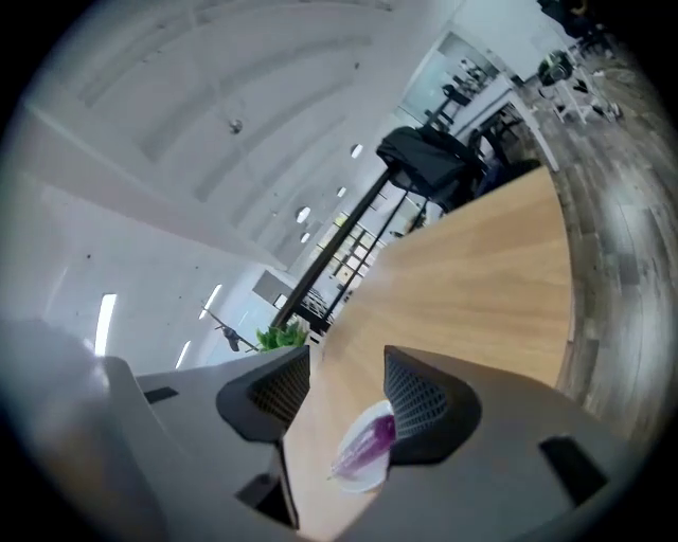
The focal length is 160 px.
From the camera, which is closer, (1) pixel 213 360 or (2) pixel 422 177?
(2) pixel 422 177

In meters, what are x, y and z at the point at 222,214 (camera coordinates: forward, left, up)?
(2.929, 2.614, 1.221)

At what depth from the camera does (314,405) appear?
1.214 feet

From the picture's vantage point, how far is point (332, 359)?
0.486 m

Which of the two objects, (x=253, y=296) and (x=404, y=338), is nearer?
(x=404, y=338)

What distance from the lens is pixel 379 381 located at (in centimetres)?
25.9

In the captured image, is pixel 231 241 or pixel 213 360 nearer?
pixel 231 241

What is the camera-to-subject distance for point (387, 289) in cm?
48.9

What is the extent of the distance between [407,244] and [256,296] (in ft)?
16.342

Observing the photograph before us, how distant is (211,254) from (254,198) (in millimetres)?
1813

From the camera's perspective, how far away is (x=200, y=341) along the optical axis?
3785 millimetres

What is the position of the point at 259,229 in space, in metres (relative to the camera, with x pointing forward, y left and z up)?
(4.539, 2.570, 1.261)

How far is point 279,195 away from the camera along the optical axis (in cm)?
442.6

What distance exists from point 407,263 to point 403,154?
0.800 meters

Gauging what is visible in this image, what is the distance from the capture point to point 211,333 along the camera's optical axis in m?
3.938

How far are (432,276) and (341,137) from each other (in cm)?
674.2

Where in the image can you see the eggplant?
(371,437)

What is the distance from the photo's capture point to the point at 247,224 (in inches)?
156.28
